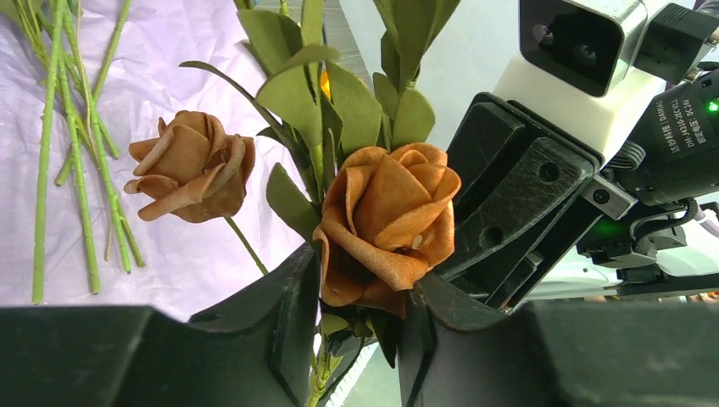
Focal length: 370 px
**distance from camera to the point at [220, 67]? I need it in mm.**
around 409 mm

**what depth is the point at [596, 278] at
I need it in mm.**
around 440 mm

**What depth does the camera see the point at [503, 254] at? I need it in mm.**
around 166 mm

**In this image, which is closer: the point at [224, 43] or the point at [465, 192]?**
the point at [465, 192]

